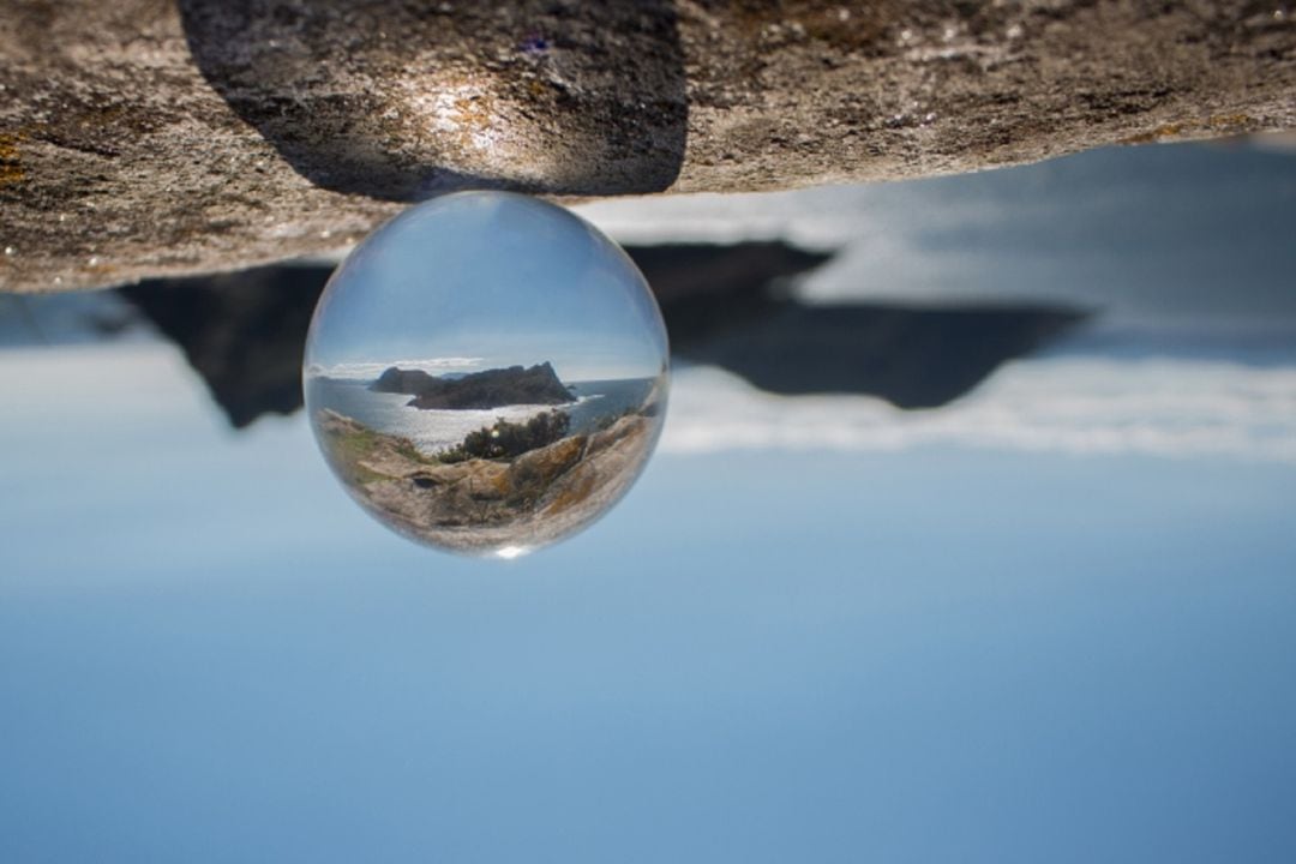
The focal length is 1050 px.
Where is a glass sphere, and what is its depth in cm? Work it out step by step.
Location: (487, 373)
Edges: (304, 381), (666, 365)
Size in pixels = √((666 − 304)² + (381 − 365)²) = 362 px
True size ≈ 8.0 cm
Depth = focal length × true size ÷ size in pixels = 1050 × 8.0 ÷ 362 = 23.2 cm
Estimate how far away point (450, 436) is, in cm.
23.3
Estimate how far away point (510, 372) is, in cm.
22.6
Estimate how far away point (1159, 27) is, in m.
0.183
